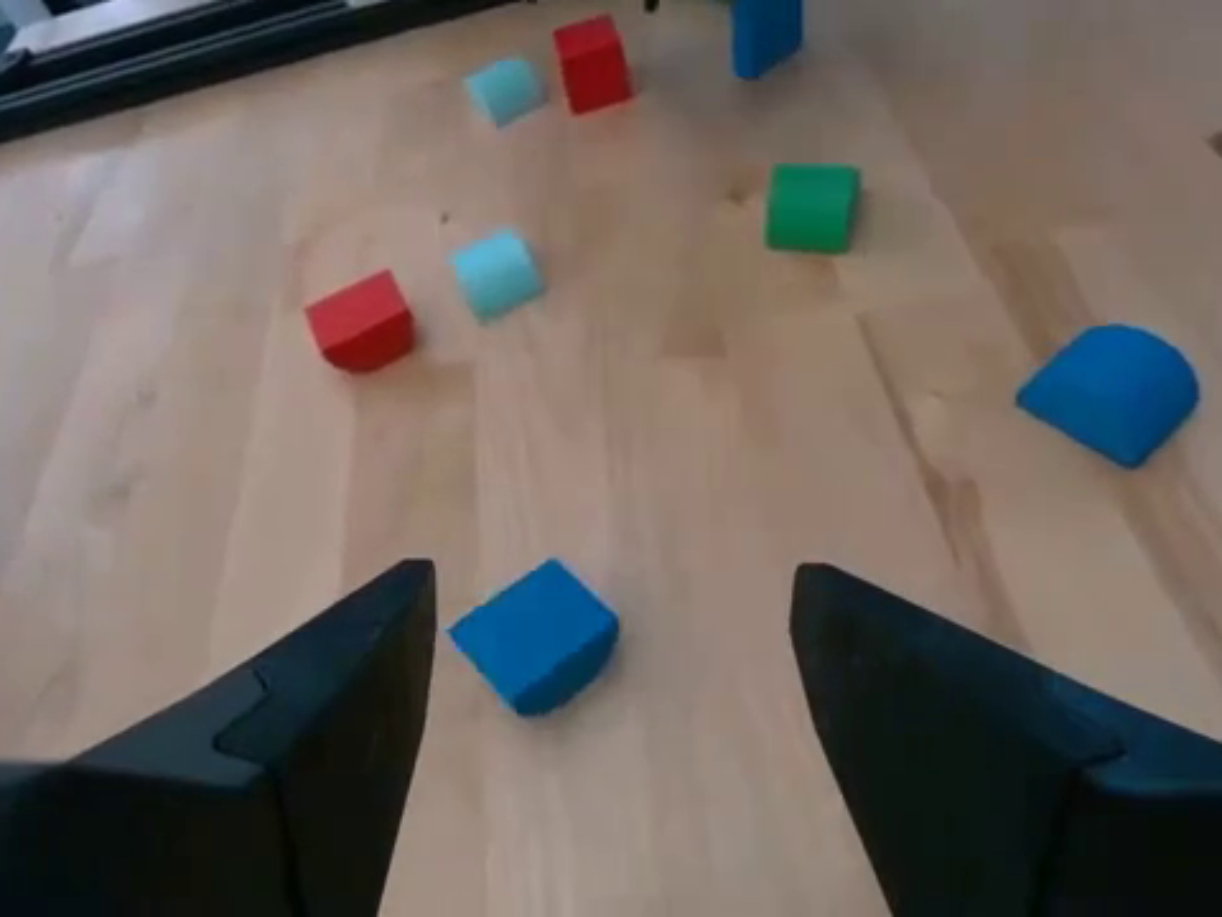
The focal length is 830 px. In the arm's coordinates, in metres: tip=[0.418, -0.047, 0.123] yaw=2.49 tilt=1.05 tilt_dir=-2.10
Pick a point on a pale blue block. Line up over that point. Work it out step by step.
Pale blue block: pixel (495, 266)
Going straight down, the gripper lands at: (696, 858)
Gap right in the picture ~ -0.052 m
Gap up in the picture ~ 0.215 m
Picture right, in the arm's axes = (cos(yaw), sin(yaw)) = (cos(2.49), sin(2.49)) = (-0.795, 0.606)
Picture up, in the arm's axes = (-sin(yaw), cos(yaw)) = (-0.606, -0.795)
Move = gap right * picture right + gap up * picture up = -0.052 * (-0.795, 0.606) + 0.215 * (-0.606, -0.795) = (-0.089, -0.202) m
New position = tip + move = (0.418, -0.047) + (-0.089, -0.202) = (0.329, -0.249) m
Length of the move = sqrt((-0.089)**2 + (-0.202)**2) = 0.221 m
Lined up before the move (within 0.02 m)? 0.221 >= 0.02, so no
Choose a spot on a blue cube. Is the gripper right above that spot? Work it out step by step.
Blue cube: pixel (533, 638)
Going straight down, the gripper lands at: (696, 858)
Gap right in the picture ~ -0.036 m
Gap up in the picture ~ 0.053 m
Picture right, in the arm's axes = (cos(yaw), sin(yaw)) = (cos(2.49), sin(2.49)) = (-0.795, 0.606)
Picture up, in the arm's axes = (-sin(yaw), cos(yaw)) = (-0.606, -0.795)
Move = gap right * picture right + gap up * picture up = -0.036 * (-0.795, 0.606) + 0.053 * (-0.606, -0.795) = (-0.003, -0.064) m
New position = tip + move = (0.418, -0.047) + (-0.003, -0.064) = (0.415, -0.111) m
Length of the move = sqrt((-0.003)**2 + (-0.064)**2) = 0.064 m
Lined up (within 0.02 m)? 0.064 >= 0.02, so no
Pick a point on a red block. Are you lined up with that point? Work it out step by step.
Red block: pixel (360, 317)
Going straight down, the gripper lands at: (696, 858)
Gap right in the picture ~ -0.104 m
Gap up in the picture ~ 0.195 m
Picture right, in the arm's axes = (cos(yaw), sin(yaw)) = (cos(2.49), sin(2.49)) = (-0.795, 0.606)
Picture up, in the arm's axes = (-sin(yaw), cos(yaw)) = (-0.606, -0.795)
Move = gap right * picture right + gap up * picture up = -0.104 * (-0.795, 0.606) + 0.195 * (-0.606, -0.795) = (-0.035, -0.218) m
New position = tip + move = (0.418, -0.047) + (-0.035, -0.218) = (0.383, -0.265) m
Length of the move = sqrt((-0.035)**2 + (-0.218)**2) = 0.221 m
Lined up (within 0.02 m)? 0.221 >= 0.02, so no
